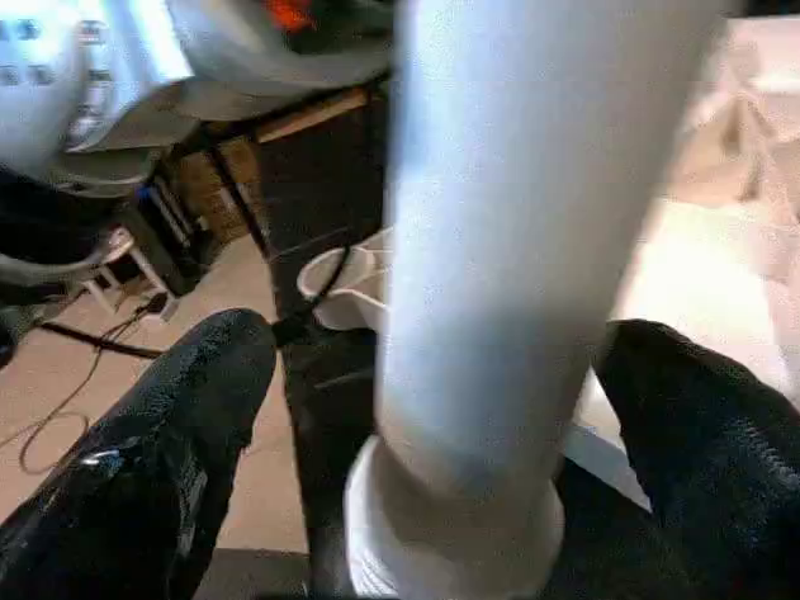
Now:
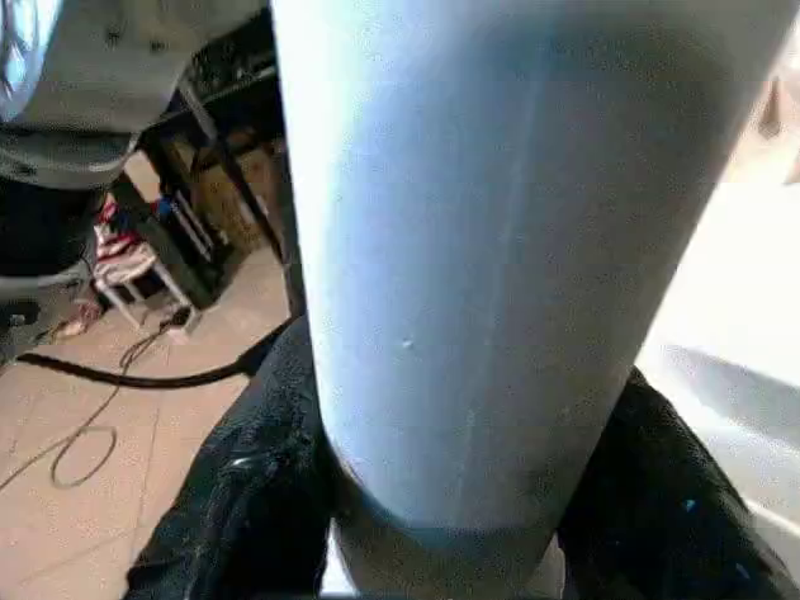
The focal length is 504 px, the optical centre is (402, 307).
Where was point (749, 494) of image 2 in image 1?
hidden
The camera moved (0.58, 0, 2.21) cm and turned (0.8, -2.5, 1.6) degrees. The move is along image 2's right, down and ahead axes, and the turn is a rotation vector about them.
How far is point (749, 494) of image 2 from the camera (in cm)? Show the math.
Same point in image 1: hidden, so can't triangulate
Depth by eye ≈ 17.6 cm
